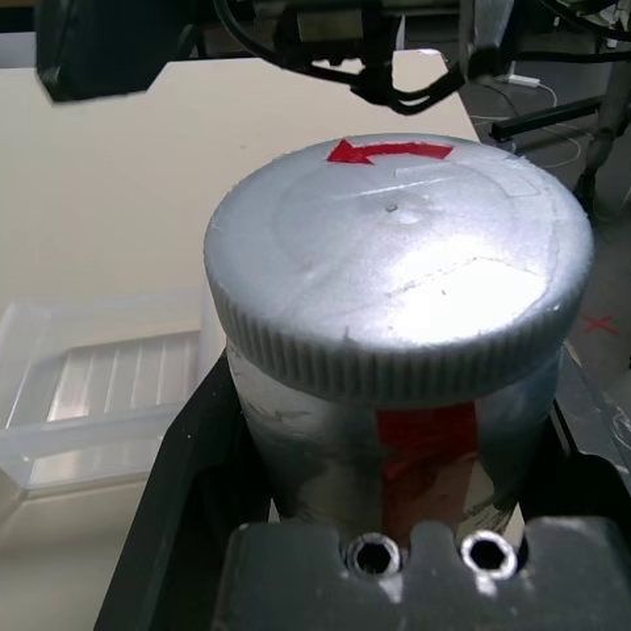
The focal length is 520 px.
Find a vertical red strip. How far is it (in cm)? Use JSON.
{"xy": [431, 443], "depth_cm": 7.0}
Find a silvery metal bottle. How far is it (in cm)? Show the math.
Position in the image: (396, 276)
Endpoints: (209, 281), (555, 380)
Apparent span = sqrt((555 - 209)^2 + (380 - 281)^2) = 360 px
Physical span: about 5.1 cm
Depth = focal length * physical span / apparent span = 520 * 5.1 / 360 = 7.4 cm
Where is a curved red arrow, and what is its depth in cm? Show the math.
Position in the image: (350, 154)
Endpoints: (332, 151), (447, 155)
Apparent span = sqrt((447 - 332)^2 + (155 - 151)^2) = 115 px
Physical span: about 2.0 cm
Depth = focal length * physical span / apparent span = 520 * 2.0 / 115 = 9.0 cm
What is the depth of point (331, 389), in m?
0.065
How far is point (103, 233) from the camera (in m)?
0.364
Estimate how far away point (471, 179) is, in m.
0.084
